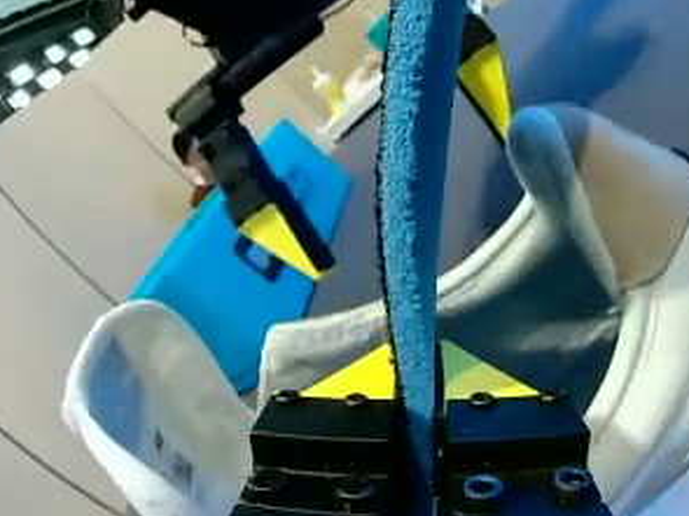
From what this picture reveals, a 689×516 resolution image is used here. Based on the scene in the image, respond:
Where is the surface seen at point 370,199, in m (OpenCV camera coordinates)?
(0.031, -0.071, 0.601)

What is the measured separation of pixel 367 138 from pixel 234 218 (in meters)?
0.687

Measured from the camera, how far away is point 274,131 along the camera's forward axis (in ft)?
2.143

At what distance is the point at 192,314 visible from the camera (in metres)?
0.433

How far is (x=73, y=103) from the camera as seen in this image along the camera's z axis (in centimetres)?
217.5

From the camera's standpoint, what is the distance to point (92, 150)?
219.3 centimetres

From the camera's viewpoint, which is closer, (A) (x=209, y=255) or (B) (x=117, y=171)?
(A) (x=209, y=255)

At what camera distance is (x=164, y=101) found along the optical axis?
2.418 metres

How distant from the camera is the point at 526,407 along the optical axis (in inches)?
3.36

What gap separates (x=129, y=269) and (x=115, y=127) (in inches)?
29.07

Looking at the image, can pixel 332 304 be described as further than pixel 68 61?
No

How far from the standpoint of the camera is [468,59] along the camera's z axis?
0.525 ft

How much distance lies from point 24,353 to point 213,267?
1.821 m

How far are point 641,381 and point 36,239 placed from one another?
232.6 centimetres

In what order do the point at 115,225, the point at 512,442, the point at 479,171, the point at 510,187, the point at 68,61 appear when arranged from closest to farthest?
the point at 512,442 < the point at 510,187 < the point at 479,171 < the point at 115,225 < the point at 68,61

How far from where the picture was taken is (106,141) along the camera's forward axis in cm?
225.5

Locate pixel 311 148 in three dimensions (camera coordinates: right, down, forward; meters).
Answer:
(-0.048, -0.156, 0.699)
